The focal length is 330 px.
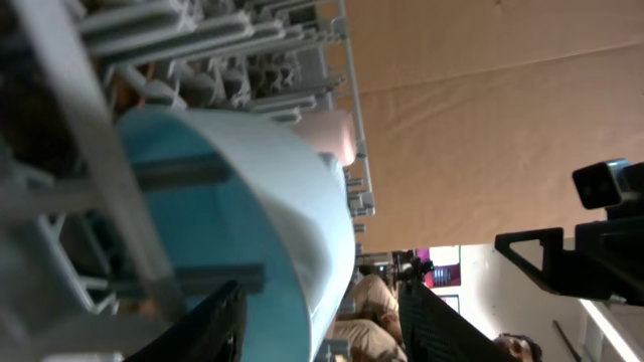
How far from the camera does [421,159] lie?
749 mm

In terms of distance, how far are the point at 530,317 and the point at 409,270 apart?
206.6 cm

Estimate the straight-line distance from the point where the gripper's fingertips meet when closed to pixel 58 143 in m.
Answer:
0.139

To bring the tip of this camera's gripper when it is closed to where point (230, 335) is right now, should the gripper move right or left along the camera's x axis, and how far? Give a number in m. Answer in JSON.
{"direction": "left", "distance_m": 0.022}

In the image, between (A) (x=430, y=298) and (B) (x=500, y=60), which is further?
(B) (x=500, y=60)

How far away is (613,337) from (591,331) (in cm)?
49.5

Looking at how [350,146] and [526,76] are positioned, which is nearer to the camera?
[350,146]

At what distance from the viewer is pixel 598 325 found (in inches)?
132.54

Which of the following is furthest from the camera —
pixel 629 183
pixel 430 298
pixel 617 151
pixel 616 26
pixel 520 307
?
pixel 520 307

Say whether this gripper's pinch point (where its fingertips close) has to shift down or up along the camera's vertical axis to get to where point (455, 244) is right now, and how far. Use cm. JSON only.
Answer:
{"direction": "down", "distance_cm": 12.6}

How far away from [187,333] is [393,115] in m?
0.703

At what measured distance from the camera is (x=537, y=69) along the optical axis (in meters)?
0.632

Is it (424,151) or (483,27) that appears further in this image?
(424,151)

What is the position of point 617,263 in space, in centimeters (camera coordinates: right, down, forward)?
(20.3, 5.7, 22.4)

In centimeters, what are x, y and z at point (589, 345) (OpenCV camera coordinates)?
(288.0, 178.8, 352.3)

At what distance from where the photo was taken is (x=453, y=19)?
624mm

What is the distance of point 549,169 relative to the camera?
70.2 centimetres

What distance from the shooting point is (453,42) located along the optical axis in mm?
640

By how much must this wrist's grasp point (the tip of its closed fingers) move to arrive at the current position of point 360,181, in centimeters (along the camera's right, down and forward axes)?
(6.4, -3.3, 48.0)

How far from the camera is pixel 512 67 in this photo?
63.8 centimetres

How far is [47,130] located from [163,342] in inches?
5.25

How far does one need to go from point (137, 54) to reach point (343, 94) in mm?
397

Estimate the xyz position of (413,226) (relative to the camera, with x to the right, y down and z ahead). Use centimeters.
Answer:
(22.2, 11.4, 82.1)

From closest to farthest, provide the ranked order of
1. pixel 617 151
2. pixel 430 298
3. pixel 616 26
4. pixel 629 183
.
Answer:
pixel 430 298, pixel 629 183, pixel 616 26, pixel 617 151

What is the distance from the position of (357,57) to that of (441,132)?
24.2 centimetres

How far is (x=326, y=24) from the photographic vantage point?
0.496 metres

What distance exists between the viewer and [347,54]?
0.499 m
